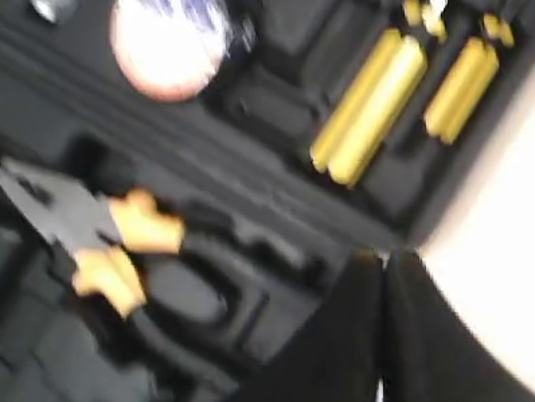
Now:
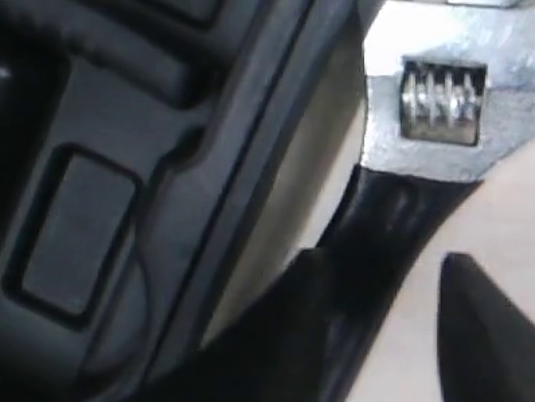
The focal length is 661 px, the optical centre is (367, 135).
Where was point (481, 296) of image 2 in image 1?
on the gripper
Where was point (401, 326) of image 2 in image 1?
out of view
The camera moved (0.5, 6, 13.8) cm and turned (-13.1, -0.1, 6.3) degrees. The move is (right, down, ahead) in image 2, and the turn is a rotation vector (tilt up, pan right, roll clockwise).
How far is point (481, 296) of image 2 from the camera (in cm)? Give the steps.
In image 1: it moves with the camera, so can't triangulate
Depth by eye: about 9.8 cm
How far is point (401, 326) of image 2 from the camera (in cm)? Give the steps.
In image 1: out of view, so can't triangulate
Depth by eye: about 14.3 cm
